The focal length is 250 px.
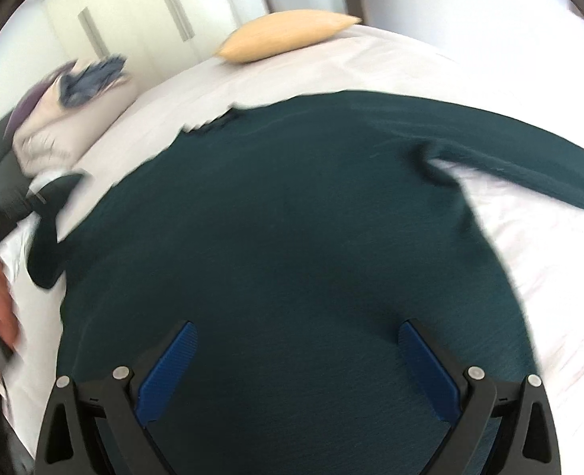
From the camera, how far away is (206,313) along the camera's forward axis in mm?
154

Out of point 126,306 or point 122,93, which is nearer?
point 126,306

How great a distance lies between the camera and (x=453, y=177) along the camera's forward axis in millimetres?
161

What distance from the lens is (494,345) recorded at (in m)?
0.092

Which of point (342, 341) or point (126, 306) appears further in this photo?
point (126, 306)

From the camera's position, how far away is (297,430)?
0.328ft

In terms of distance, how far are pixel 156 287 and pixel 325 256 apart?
0.137 metres

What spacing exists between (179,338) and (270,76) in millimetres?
515

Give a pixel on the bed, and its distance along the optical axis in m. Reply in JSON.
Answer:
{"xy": [376, 52], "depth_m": 0.406}

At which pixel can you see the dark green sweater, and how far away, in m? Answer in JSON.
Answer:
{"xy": [296, 232], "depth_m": 0.170}

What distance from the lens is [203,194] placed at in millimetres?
223

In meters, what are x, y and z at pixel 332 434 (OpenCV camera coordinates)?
(0.020, 0.100, 0.095)

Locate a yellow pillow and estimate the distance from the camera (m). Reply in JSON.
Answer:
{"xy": [288, 35], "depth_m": 0.499}

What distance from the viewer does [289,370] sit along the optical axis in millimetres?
121

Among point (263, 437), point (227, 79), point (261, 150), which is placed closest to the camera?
point (263, 437)

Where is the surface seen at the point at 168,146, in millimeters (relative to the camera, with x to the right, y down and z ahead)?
(-197, -146, 339)

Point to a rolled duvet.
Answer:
(68, 119)

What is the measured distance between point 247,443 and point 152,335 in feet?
0.344

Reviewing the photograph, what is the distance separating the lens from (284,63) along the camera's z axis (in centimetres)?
48.6

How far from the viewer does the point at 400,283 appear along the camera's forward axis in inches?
5.17

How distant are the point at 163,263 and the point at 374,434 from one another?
19.6cm
